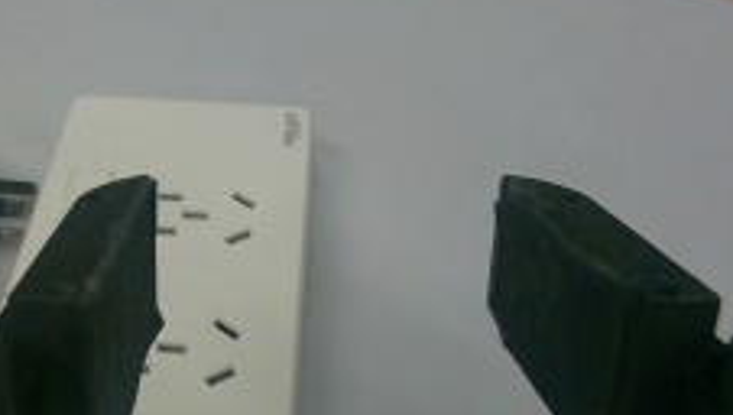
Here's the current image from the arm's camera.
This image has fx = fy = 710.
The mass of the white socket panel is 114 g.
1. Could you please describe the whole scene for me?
Two dark gripper fingers reach into view from the lower left and lower right, above a plain pale grey surface. A white panel with several slotted socket openings lies on the left, partly hidden behind the left finger. A small part of another object shows at the left edge, and the image is slightly blurry.
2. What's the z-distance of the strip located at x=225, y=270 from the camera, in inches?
about 8 in
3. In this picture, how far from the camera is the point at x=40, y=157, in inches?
about 10 in
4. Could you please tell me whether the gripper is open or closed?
The gripper is open, with a wide gap between its two fingers.
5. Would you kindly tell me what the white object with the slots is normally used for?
It is normally used to plug in electrical devices and supply them with power.
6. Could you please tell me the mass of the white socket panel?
It is 114 g.
